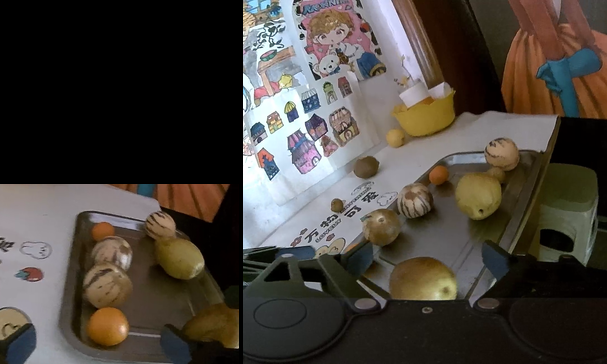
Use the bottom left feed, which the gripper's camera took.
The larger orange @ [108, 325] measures 3 centimeters across.
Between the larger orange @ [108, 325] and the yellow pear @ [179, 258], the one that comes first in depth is the larger orange.
